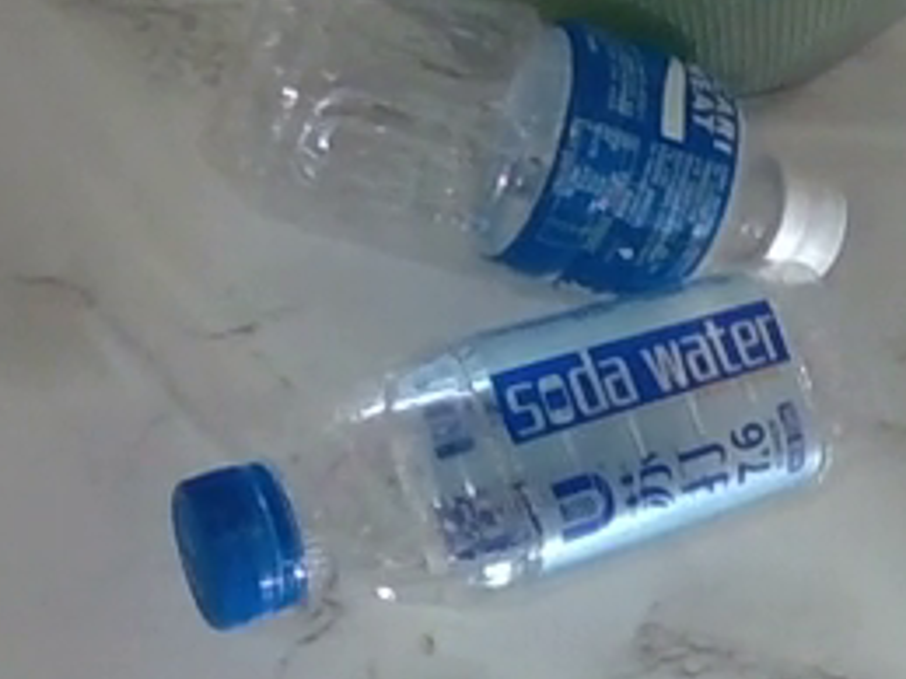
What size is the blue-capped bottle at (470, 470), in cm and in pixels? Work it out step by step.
Actual size ≈ 15.2 cm
Endpoints: (188, 569), (819, 350)
Size in pixels = sqrt((819 - 188)^2 + (569 - 350)^2) = 668 px
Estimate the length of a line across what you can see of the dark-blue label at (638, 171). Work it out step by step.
Actual size ≈ 4.4 cm
Endpoints: (556, 149), (728, 197)
Size in pixels = sqrt((728 - 556)^2 + (197 - 149)^2) = 179 px
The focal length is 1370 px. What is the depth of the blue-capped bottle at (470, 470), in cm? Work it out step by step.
Distance from the camera = focal length * actual size / size in pixels = 1370 * 15.2 / 668 = 31.2 cm
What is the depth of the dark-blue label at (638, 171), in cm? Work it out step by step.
Distance from the camera = focal length * actual size / size in pixels = 1370 * 4.4 / 179 = 33.7 cm
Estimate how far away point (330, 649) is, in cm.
31.3
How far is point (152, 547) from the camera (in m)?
0.305
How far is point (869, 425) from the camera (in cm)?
39.9
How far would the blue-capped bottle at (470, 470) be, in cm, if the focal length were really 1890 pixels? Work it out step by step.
Distance from the camera = focal length * actual size / size in pixels = 1890 * 15.2 / 668 = 43.0 cm
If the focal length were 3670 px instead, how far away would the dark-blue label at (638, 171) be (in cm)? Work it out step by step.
Distance from the camera = focal length * actual size / size in pixels = 3670 * 4.4 / 179 = 90.2 cm
